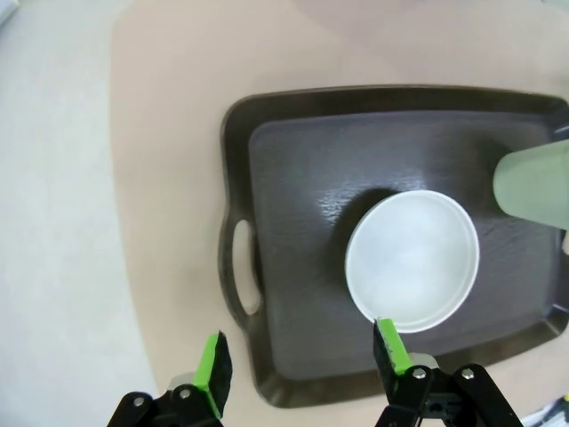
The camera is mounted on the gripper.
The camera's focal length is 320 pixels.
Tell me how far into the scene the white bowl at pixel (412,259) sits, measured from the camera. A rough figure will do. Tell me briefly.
283 mm, roughly.
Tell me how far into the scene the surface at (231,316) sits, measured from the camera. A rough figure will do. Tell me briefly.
292 mm, roughly.
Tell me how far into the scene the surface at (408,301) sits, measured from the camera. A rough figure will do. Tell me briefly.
285 mm, roughly.
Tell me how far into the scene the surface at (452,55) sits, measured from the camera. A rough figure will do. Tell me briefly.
282 mm, roughly.
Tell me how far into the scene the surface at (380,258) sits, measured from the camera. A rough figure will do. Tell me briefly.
282 mm, roughly.
